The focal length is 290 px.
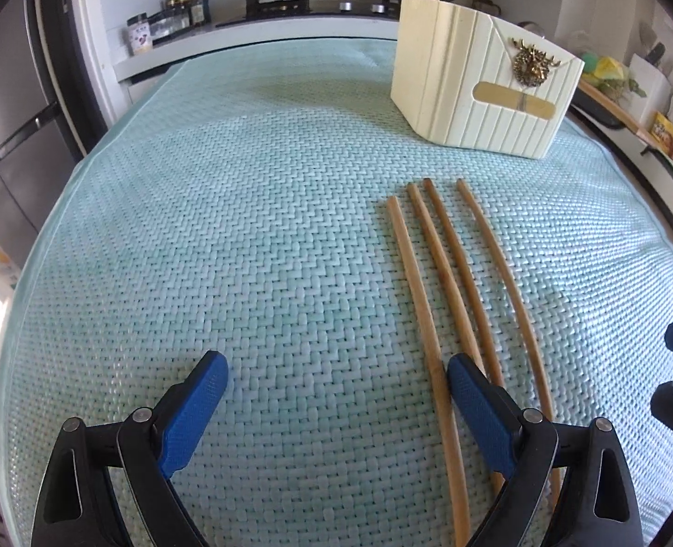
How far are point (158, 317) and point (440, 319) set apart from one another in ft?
0.462

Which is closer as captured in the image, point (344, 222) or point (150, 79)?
point (344, 222)

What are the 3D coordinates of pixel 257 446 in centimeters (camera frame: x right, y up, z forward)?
(-3.2, -6.9, 9.6)

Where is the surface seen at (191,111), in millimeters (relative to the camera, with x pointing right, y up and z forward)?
(-166, 187, 260)

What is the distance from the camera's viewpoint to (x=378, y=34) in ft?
1.558

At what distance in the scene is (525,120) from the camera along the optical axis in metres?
0.188

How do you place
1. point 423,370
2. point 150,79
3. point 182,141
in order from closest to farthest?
point 423,370
point 182,141
point 150,79

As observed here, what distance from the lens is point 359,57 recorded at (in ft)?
1.279

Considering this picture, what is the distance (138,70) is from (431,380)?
79.6 cm

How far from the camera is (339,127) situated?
0.226 meters

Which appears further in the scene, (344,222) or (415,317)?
(344,222)

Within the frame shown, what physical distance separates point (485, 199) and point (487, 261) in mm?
57

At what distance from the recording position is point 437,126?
0.669ft

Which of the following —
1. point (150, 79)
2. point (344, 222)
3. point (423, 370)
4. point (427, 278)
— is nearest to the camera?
point (423, 370)

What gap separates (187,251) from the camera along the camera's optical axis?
0.490ft

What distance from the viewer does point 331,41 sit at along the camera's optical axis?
1.489ft

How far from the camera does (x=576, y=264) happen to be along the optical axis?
15.3 centimetres

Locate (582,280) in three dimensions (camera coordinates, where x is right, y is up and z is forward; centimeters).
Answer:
(17.2, -0.4, 14.5)

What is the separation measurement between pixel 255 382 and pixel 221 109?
28.3 centimetres

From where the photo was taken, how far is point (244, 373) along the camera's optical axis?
0.114m

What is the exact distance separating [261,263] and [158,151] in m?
0.182

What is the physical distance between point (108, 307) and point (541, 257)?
0.883 ft

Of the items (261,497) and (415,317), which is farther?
(415,317)
